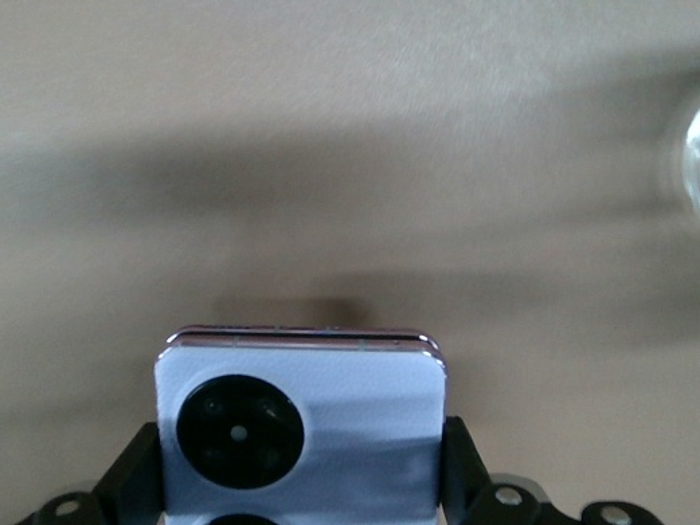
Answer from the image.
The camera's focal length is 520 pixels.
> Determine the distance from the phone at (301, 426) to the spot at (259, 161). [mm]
91 millimetres
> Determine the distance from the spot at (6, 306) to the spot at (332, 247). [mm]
125 millimetres
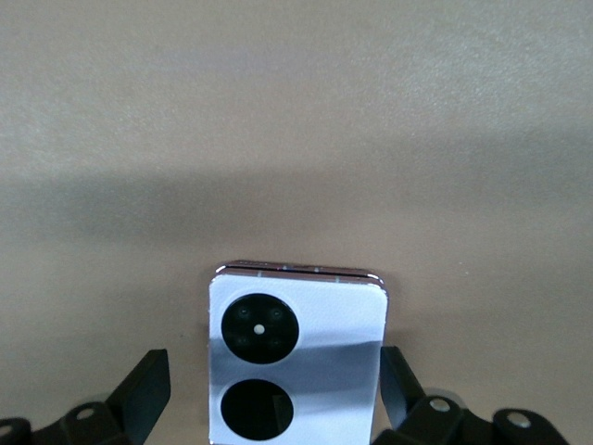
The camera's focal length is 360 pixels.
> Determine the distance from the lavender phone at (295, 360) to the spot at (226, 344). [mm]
30 millimetres
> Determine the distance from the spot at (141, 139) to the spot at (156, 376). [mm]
96 millimetres
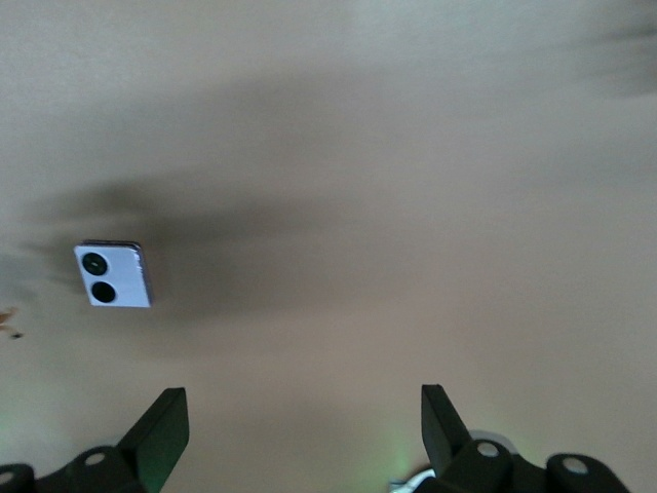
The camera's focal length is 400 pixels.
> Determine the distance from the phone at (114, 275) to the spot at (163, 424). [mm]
405 millimetres
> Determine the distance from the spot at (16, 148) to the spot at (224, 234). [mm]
237 millimetres
